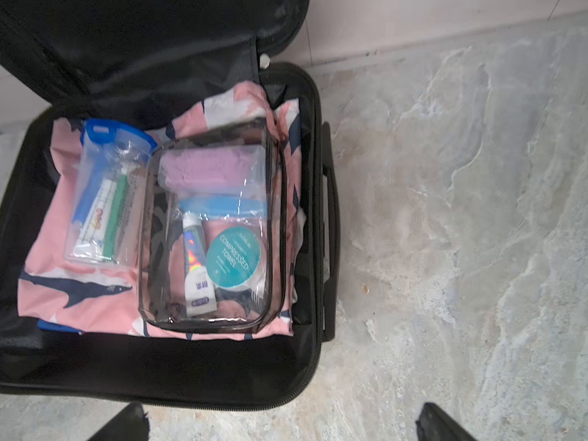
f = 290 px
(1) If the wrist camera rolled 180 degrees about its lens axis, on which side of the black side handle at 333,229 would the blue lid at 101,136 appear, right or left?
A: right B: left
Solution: A
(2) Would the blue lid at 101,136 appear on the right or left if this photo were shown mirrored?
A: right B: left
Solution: A
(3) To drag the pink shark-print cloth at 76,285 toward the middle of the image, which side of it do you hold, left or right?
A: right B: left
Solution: A
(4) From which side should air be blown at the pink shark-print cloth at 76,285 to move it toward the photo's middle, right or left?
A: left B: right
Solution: A
